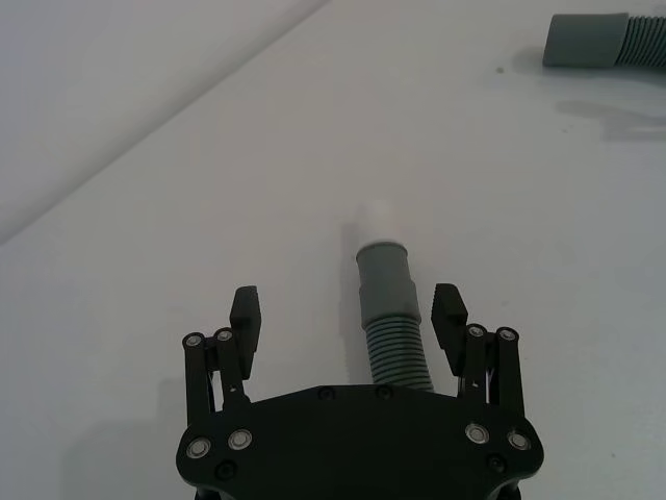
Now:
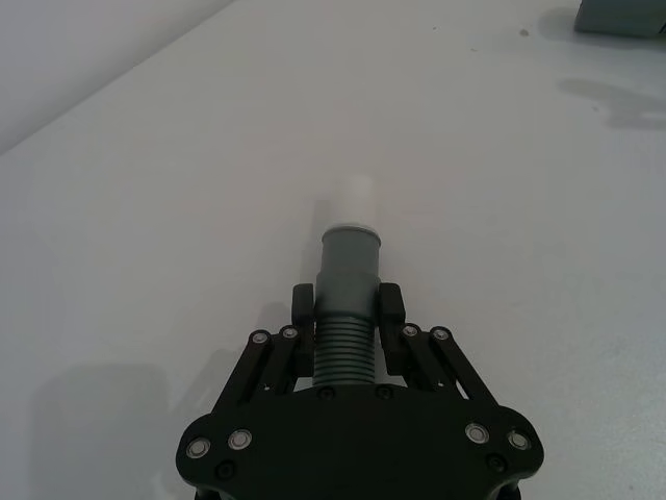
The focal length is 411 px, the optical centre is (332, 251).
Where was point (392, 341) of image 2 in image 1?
moved
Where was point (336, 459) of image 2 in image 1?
on the gripper
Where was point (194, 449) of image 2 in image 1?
on the gripper
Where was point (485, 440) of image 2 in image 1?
on the gripper
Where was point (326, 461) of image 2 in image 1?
on the gripper
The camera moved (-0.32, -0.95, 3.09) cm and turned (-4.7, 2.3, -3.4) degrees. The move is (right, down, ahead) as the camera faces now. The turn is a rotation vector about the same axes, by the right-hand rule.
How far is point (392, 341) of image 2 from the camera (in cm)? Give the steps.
Same point in image 1: it moved, so can't triangulate
Depth ~ 14.0 cm
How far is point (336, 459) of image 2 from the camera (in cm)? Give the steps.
Same point in image 1: it moves with the camera, so can't triangulate
Depth ~ 9.2 cm
